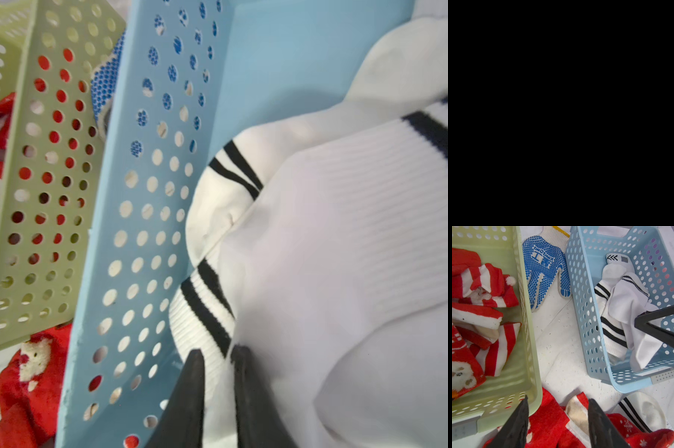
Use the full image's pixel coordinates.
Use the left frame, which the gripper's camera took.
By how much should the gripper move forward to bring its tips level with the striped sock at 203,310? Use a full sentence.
In the pointing direction, the distance still to close between the jaws and the striped sock at 203,310 is 1.8 inches.
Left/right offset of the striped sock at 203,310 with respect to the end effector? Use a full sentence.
I need to move sideways to line up with the striped sock at 203,310, and the move is 0.3 inches left.
